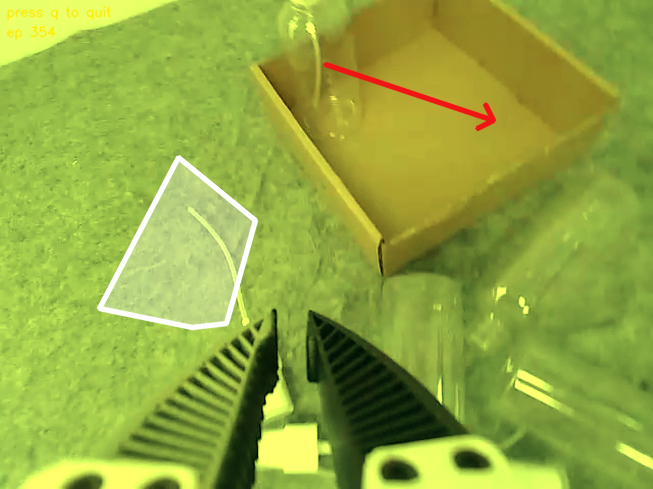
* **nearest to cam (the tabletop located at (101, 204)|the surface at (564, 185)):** The surface at (564, 185)
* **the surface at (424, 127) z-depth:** 316 mm
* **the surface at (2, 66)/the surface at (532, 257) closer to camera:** The surface at (532, 257)
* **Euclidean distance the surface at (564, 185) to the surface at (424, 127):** 96 mm
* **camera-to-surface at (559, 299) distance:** 256 mm
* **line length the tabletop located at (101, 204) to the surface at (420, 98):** 243 mm
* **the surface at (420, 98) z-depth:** 327 mm
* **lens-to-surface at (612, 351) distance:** 240 mm
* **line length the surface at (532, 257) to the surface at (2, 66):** 480 mm
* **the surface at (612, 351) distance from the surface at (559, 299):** 36 mm
